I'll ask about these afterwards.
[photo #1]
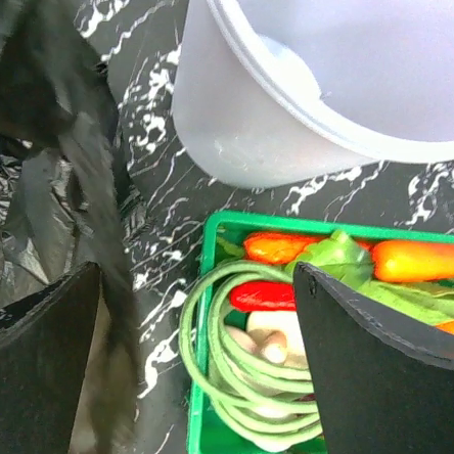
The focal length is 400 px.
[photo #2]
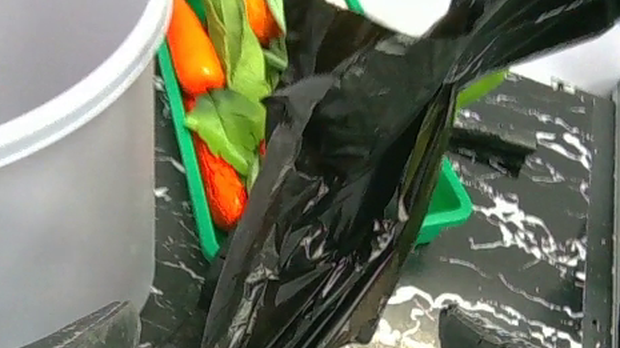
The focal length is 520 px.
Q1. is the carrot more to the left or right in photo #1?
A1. right

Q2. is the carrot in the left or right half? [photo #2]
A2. left

